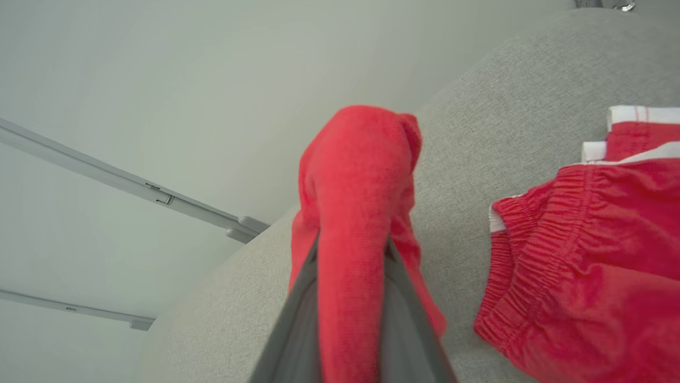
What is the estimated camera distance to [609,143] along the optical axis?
13.9 centimetres

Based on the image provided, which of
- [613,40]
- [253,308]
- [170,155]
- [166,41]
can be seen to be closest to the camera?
[613,40]

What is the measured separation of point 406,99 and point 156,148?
1.804 feet

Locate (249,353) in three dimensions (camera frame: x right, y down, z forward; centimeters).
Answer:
(-8.6, 15.5, 26.8)

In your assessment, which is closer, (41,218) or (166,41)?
(166,41)

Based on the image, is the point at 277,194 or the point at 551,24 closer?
the point at 551,24

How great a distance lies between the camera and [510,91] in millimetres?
212

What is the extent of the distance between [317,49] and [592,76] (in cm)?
40.4

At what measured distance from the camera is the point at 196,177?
71.4cm

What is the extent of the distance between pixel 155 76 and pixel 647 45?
619 mm

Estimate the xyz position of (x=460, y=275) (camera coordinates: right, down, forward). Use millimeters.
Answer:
(77, 53, 178)

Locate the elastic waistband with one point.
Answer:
(528, 249)

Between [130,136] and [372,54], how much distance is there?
521 millimetres

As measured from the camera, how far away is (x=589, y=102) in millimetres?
171

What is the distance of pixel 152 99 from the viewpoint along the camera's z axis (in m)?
0.53

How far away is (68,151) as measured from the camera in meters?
0.60

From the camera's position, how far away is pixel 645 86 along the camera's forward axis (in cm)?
15.4

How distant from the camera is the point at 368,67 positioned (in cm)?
52.1
